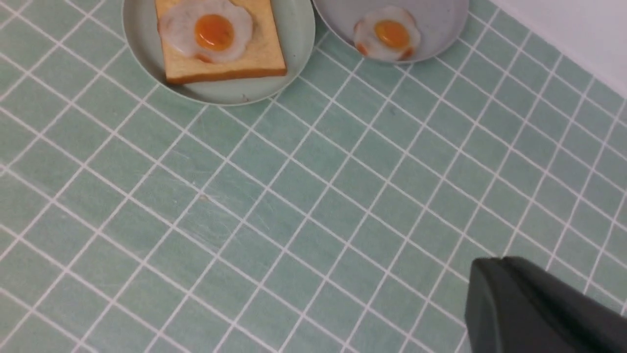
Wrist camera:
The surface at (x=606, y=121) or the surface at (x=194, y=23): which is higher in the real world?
The surface at (x=194, y=23)
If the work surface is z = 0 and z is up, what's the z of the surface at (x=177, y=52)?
2.7 cm
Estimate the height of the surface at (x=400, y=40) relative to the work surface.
1.9 cm
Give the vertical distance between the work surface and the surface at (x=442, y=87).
0.0 cm
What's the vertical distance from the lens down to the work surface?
42.9 cm
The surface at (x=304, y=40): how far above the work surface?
1.6 cm
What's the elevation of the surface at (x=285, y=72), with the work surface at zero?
1.7 cm
